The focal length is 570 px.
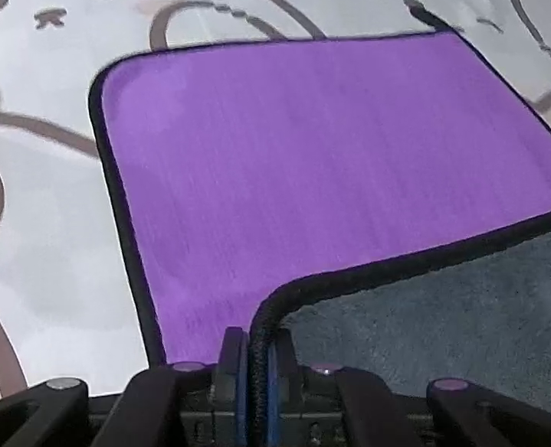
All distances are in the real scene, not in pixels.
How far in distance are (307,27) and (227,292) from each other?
244mm

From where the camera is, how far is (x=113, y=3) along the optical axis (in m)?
0.391

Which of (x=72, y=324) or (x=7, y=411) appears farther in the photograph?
(x=72, y=324)

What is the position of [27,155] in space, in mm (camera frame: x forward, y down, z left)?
(282, -36, 131)

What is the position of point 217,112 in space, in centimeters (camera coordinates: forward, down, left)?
(32.0, -6.3, 3.3)

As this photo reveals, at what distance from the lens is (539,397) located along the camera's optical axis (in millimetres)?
199

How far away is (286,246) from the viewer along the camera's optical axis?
0.266 metres

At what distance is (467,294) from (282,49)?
0.238 metres

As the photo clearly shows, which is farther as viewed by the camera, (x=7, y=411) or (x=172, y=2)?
(x=172, y=2)

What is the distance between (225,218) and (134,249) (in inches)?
1.81

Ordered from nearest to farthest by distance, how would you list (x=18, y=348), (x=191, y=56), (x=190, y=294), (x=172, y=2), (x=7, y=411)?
(x=7, y=411) < (x=18, y=348) < (x=190, y=294) < (x=191, y=56) < (x=172, y=2)

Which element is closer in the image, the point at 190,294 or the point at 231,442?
the point at 231,442

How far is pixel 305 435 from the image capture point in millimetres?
97

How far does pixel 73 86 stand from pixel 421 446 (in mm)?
308

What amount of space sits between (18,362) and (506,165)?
29.2 centimetres

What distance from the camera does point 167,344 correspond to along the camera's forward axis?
0.733 feet

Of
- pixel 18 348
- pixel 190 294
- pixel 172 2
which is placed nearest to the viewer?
pixel 18 348

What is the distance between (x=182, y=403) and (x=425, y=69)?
1.131 ft

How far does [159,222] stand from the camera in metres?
0.263

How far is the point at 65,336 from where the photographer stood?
223 mm

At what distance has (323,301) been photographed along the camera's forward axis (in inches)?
6.94

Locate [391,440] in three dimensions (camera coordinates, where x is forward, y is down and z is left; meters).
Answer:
(0.078, 0.032, -0.017)

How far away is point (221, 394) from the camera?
10.4cm
